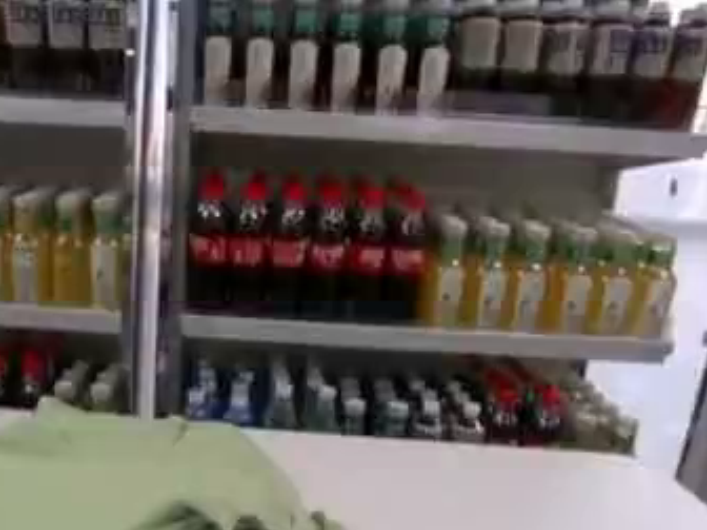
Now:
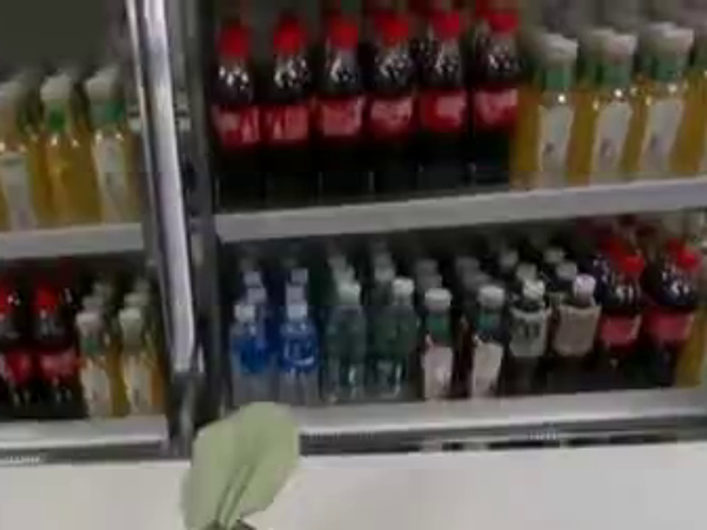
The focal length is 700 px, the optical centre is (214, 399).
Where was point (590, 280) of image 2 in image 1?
[477, 406]
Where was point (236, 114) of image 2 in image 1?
[208, 239]
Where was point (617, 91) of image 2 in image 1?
[497, 263]
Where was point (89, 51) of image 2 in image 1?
[99, 178]
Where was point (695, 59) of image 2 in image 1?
[556, 249]
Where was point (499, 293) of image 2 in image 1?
[405, 408]
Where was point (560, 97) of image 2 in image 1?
[454, 261]
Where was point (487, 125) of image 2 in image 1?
[398, 274]
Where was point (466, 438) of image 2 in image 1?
hidden
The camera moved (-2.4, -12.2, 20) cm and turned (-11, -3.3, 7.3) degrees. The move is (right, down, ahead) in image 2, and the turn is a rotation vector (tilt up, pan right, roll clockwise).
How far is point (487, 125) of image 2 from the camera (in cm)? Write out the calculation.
Same point in image 1: (398, 274)
Lens distortion: small
With the camera's turn undone = (398, 274) rotated by (11, 3.3, -7.3) degrees = (426, 98)
Parallax in x = 426 - 487 = -61 px
Pixels from centre = 426 - 214 = 212 px
Depth = (focal length * move right - pixels from centre * move ahead) / parallax = (700 * (-2.4) - 212 * 20) / (-61) = (-1680 - 4240) / (-61) = -5920 / (-61) = 97.0 cm
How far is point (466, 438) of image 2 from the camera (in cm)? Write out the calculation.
Same point in image 1: hidden, so can't triangulate
Estimated depth ~ 109.4 cm
